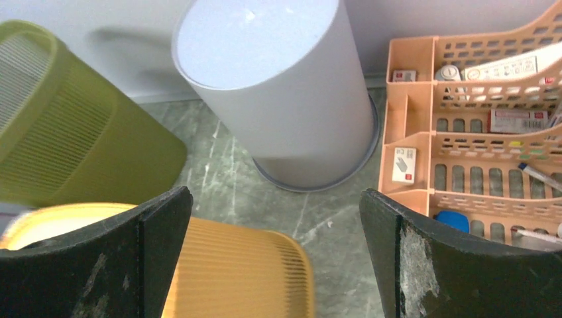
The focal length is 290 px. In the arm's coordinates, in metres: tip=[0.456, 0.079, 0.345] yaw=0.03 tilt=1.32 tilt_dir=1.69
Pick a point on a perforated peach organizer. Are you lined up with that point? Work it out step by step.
Perforated peach organizer: at (506, 205)
Spot straight below the gripper: (352, 259)
Gap right in the image ≈ 0.198 m
Gap up in the image ≈ 0.049 m
Image right, in the arm's axes = (cos(yaw), sin(yaw)) = (cos(0.03), sin(0.03)) = (1.000, 0.030)
Image up, in the arm's axes = (-sin(yaw), cos(yaw)) = (-0.030, 1.000)
Move = gap right · image right + gap up · image up = 0.198 · (1.000, 0.030) + 0.049 · (-0.030, 1.000) = (0.197, 0.055) m
New position = tip + move = (0.456, 0.079) + (0.197, 0.055) = (0.653, 0.134) m
Distance to move = √(0.197² + 0.055²) = 0.205 m
Lined up (within 0.02 m)? 0.205 ≥ 0.02, so no
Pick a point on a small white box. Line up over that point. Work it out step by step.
Small white box: at (404, 154)
Spot straight below the gripper: (352, 259)
Gap right in the image ≈ 0.095 m
Gap up in the image ≈ 0.140 m
Image right, in the arm's axes = (cos(yaw), sin(yaw)) = (cos(0.03), sin(0.03)) = (1.000, 0.030)
Image up, in the arm's axes = (-sin(yaw), cos(yaw)) = (-0.030, 1.000)
Move = gap right · image right + gap up · image up = 0.095 · (1.000, 0.030) + 0.140 · (-0.030, 1.000) = (0.091, 0.143) m
New position = tip + move = (0.456, 0.079) + (0.091, 0.143) = (0.547, 0.222) m
Distance to move = √(0.091² + 0.143²) = 0.169 m
Lined up before the move (within 0.02 m)? 0.169 ≥ 0.02, so no
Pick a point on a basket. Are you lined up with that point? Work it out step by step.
Basket: at (88, 152)
Spot straight below the gripper: (352, 259)
Gap right in the image ≈ -0.342 m
Gap up in the image ≈ 0.137 m
Image right, in the arm's axes = (cos(yaw), sin(yaw)) = (cos(0.03), sin(0.03)) = (1.000, 0.030)
Image up, in the arm's axes = (-sin(yaw), cos(yaw)) = (-0.030, 1.000)
Move = gap right · image right + gap up · image up = -0.342 · (1.000, 0.030) + 0.137 · (-0.030, 1.000) = (-0.346, 0.127) m
New position = tip + move = (0.456, 0.079) + (-0.346, 0.127) = (0.110, 0.206) m
Distance to move = √((-0.346)² + 0.127²) = 0.369 m
Lined up (within 0.02 m)? 0.369 ≥ 0.02, so no
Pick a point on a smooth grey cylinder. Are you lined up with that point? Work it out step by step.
Smooth grey cylinder: at (266, 59)
Spot straight below the gripper: (352, 259)
Gap right in the image ≈ -0.034 m
Gap up in the image ≈ 0.156 m
Image right, in the arm's axes = (cos(yaw), sin(yaw)) = (cos(0.03), sin(0.03)) = (1.000, 0.030)
Image up, in the arm's axes = (-sin(yaw), cos(yaw)) = (-0.030, 1.000)
Move = gap right · image right + gap up · image up = -0.034 · (1.000, 0.030) + 0.156 · (-0.030, 1.000) = (-0.039, 0.155) m
New position = tip + move = (0.456, 0.079) + (-0.039, 0.155) = (0.417, 0.234) m
Distance to move = √((-0.039)² + 0.155²) = 0.160 m
Lined up (within 0.02 m)? 0.160 ≥ 0.02, so no
